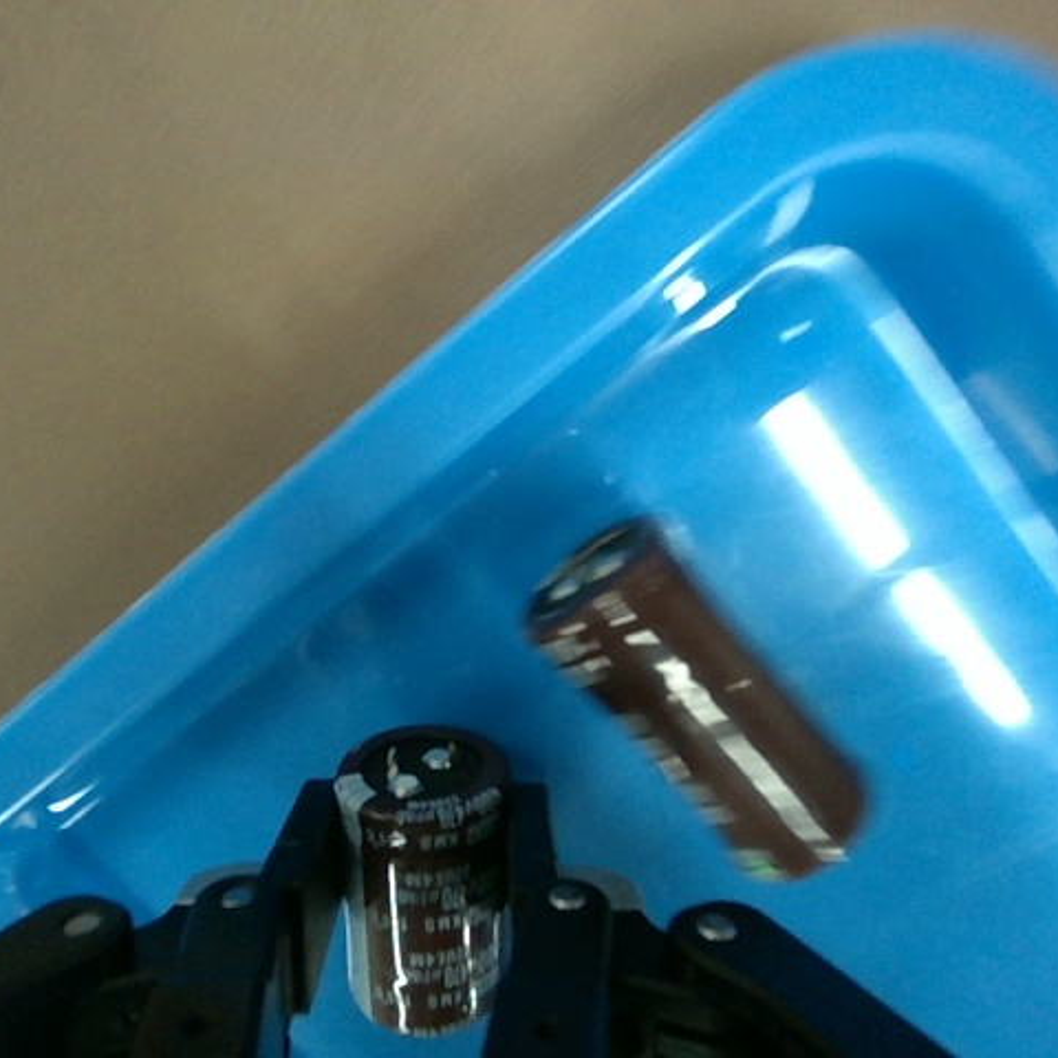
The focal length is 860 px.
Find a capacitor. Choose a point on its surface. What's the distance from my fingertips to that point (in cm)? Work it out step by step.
Where the fingertips would meet: pixel (422, 861), depth ~ 16.4 cm
Capacitor: pixel (618, 616), depth ~ 13.0 cm
Ahead = object depth - fingertip depth = 13.0 - 16.4 = -3.4 cm
Right of the fingertips ~ 3.2 cm
Down from the fingertips ~ -5.0 cm
Straight-line distance = sqrt(ahead**2 + right**2 + down**2) = sqrt((-3.4)**2 + 3.2**2 + (-5.0)**2) = 6.8 cm
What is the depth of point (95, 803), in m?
0.178
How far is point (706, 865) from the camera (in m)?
0.174
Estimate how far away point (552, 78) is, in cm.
13.7
